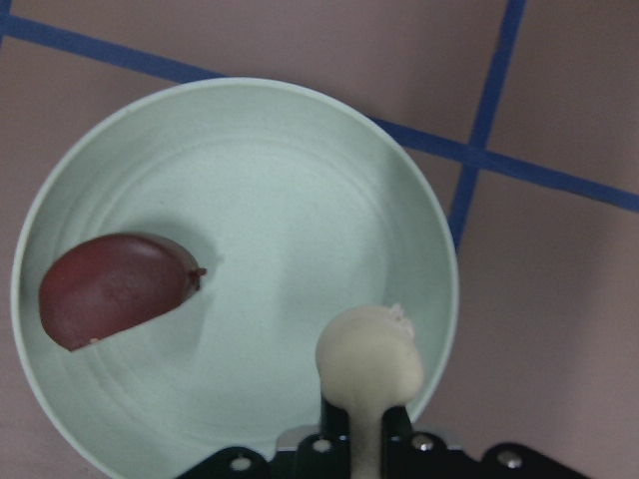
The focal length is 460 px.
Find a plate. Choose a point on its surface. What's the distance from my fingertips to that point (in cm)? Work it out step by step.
Where the fingertips would meet: at (357, 406), depth: about 16.0 cm
Plate: at (312, 219), depth: about 25.0 cm
Ahead = object depth - fingertip depth = 25.0 - 16.0 = 9.0 cm
Right of the fingertips: about -1.8 cm
Down from the fingertips: about -6.9 cm
Total distance = sqrt(ahead^2 + right^2 + down^2) = sqrt(9.0^2 + (-1.8)^2 + (-6.9)^2) = 11.5 cm
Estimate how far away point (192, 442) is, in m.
0.24
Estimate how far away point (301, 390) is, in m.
0.25
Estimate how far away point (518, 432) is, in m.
0.28
